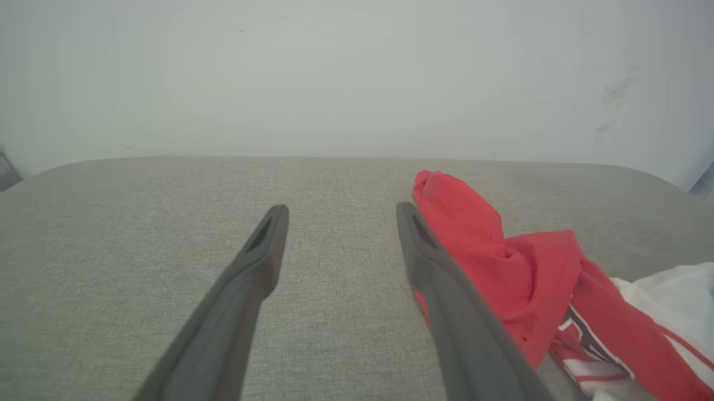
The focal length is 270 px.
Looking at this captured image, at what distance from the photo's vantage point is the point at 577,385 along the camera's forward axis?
0.576ft

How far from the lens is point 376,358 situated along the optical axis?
18.2 cm

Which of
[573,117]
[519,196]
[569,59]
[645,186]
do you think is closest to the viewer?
[519,196]

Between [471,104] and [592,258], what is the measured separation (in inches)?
16.45

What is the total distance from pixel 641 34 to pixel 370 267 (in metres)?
0.796

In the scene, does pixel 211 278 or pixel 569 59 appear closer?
pixel 211 278

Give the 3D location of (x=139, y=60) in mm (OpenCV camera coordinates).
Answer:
(-392, -242, 484)

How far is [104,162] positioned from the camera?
15.53 inches

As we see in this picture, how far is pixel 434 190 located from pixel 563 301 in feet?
0.417

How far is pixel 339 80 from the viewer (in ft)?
1.775

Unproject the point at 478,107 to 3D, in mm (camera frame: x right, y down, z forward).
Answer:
(276, -189, 603)

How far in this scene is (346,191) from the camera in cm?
34.2

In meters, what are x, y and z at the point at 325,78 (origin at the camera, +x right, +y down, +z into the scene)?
(-0.057, -0.225, 0.536)

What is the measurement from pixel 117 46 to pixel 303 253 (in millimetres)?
537

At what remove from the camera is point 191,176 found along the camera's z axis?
35.9cm

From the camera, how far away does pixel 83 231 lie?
26.0cm

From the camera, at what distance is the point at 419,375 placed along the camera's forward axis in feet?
0.576

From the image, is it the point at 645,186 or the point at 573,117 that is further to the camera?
the point at 573,117

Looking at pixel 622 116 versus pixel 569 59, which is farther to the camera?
pixel 622 116

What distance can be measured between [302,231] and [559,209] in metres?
0.322

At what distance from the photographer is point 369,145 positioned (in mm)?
625

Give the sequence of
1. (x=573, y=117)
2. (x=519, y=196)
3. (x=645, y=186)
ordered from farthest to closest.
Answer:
(x=573, y=117), (x=645, y=186), (x=519, y=196)

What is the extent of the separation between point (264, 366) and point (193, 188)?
0.241 meters
